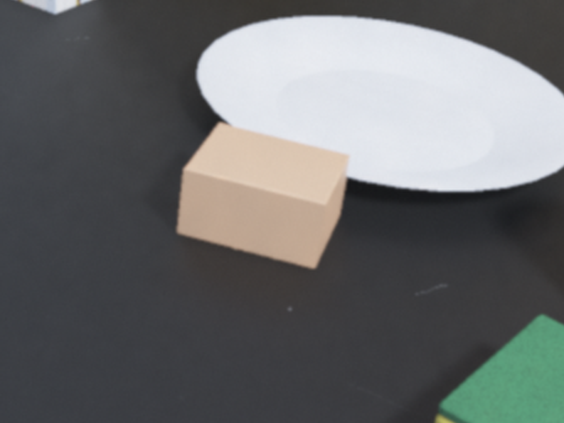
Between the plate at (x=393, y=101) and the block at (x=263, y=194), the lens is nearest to the block.
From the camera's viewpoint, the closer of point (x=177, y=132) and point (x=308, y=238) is point (x=308, y=238).
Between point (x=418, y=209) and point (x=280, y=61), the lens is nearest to point (x=418, y=209).
